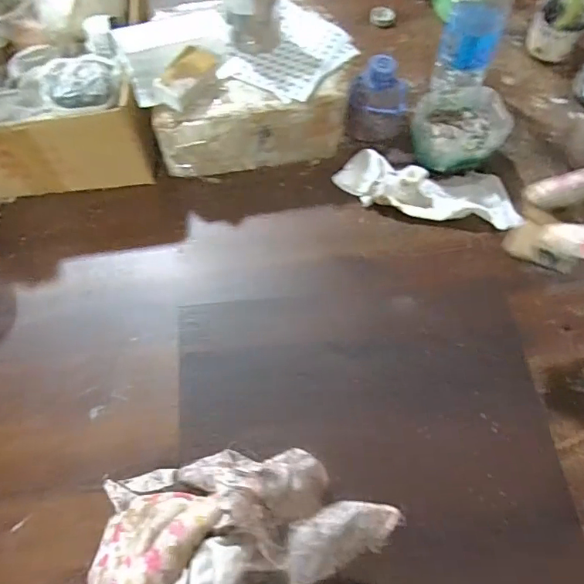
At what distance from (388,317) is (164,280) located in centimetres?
26.0

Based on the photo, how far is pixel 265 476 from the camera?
28.6cm

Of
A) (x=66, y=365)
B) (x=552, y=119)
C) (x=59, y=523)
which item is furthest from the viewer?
(x=552, y=119)

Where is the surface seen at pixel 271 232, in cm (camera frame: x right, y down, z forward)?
(-2.5, -7.2, 57.1)

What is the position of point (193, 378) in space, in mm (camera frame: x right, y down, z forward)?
(-80, 71, 386)

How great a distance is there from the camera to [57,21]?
531mm

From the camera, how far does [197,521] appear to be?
27.9cm

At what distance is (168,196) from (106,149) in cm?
9.4

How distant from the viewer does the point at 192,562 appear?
0.271 metres

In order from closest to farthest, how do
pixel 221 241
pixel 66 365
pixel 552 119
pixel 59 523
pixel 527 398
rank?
pixel 527 398 → pixel 59 523 → pixel 66 365 → pixel 221 241 → pixel 552 119

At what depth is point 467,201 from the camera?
57.2cm

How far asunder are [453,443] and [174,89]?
433 millimetres

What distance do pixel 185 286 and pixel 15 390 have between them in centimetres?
20.1

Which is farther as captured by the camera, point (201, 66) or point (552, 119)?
point (552, 119)

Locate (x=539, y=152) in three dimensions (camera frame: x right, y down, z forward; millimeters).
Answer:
(324, -183, 620)

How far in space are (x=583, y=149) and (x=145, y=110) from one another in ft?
1.680

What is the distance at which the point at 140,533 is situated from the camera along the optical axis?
0.930ft

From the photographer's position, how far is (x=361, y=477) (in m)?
0.384

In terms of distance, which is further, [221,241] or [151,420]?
[221,241]

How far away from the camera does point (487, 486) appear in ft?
1.155

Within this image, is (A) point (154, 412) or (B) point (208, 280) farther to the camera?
(B) point (208, 280)

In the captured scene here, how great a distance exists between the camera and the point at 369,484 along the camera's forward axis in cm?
38.1

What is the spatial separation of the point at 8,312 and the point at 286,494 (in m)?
0.397
